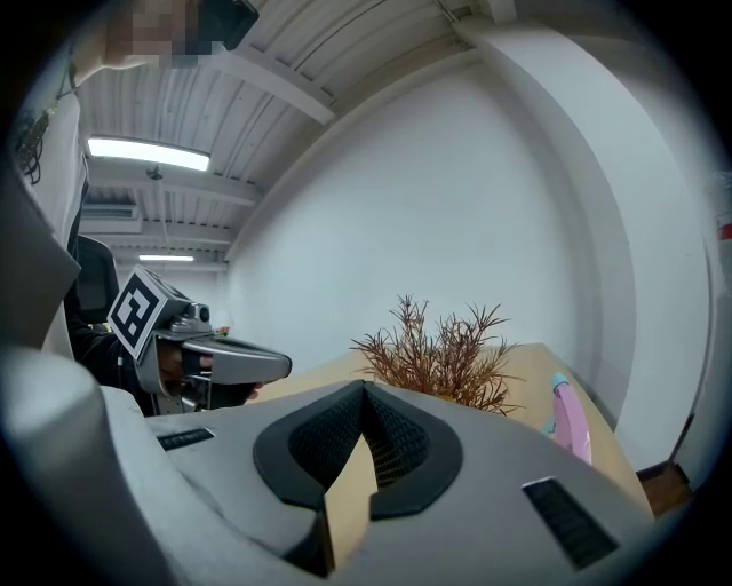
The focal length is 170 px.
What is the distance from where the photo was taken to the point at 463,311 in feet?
2.71

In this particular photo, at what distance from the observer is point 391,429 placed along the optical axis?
72 millimetres

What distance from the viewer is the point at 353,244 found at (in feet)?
4.09

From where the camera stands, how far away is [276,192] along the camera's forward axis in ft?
6.82

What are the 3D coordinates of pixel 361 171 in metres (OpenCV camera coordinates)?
(-0.037, -0.932, 1.188)

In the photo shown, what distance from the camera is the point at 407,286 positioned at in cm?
101.4

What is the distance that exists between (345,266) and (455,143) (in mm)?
1108

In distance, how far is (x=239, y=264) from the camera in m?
3.00

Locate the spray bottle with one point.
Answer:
[571, 422]

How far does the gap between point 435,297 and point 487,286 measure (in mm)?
280

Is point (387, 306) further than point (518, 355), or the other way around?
point (387, 306)

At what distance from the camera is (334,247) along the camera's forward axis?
136.5 centimetres

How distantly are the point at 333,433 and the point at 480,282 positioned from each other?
92.3 cm

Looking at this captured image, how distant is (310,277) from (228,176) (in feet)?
8.12

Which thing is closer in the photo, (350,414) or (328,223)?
(350,414)

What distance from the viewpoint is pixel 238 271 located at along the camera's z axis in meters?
3.04

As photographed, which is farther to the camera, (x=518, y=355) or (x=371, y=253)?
(x=371, y=253)

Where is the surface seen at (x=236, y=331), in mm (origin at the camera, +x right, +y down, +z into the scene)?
(-2947, 916, 3312)
